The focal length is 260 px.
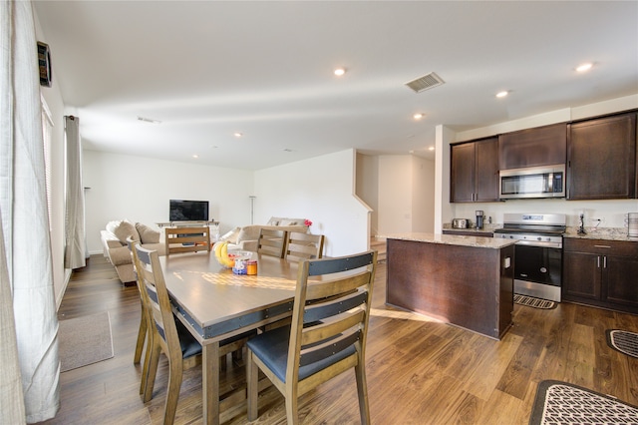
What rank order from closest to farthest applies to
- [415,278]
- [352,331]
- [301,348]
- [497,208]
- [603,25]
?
[301,348] < [352,331] < [603,25] < [415,278] < [497,208]

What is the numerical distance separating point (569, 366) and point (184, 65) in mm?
4235

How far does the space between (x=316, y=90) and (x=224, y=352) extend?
2.77 m

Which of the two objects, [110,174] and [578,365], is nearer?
[578,365]

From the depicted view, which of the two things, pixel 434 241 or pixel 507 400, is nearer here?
pixel 507 400

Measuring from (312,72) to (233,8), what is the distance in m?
0.98

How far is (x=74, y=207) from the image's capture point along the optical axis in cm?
357

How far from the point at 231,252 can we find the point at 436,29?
2370 mm

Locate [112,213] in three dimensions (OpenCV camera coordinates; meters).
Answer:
(-5.39, 0.04, 6.66)

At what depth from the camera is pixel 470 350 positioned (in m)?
2.22

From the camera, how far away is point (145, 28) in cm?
203

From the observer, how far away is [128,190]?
22.5 ft

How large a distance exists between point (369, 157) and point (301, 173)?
1.93 meters

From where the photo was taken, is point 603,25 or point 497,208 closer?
point 603,25

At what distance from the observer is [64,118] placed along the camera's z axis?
3.44m

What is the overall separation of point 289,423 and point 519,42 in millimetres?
3128

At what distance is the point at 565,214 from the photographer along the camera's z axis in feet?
12.0

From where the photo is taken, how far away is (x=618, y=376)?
186 centimetres

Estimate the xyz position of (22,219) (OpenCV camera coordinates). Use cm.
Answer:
(-140, 4, 120)

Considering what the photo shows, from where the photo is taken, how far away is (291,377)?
3.62ft

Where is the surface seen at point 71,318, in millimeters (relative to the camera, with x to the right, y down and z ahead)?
(-2656, 1138, 2740)

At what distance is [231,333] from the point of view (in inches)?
45.7

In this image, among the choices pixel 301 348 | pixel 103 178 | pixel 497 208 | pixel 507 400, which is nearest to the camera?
pixel 301 348
